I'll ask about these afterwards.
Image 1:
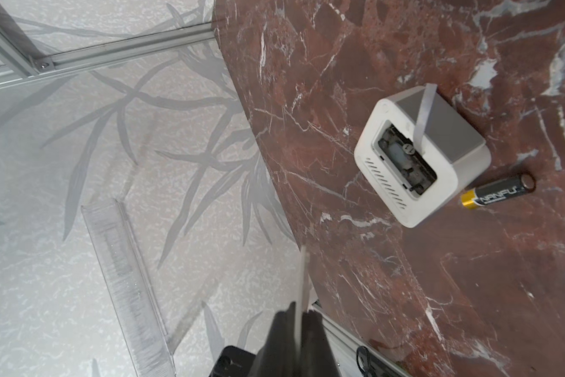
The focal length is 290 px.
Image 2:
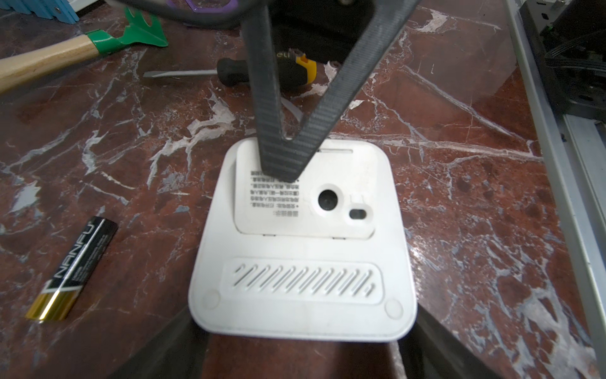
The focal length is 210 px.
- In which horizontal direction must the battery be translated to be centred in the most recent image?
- right
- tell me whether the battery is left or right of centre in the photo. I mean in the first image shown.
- right
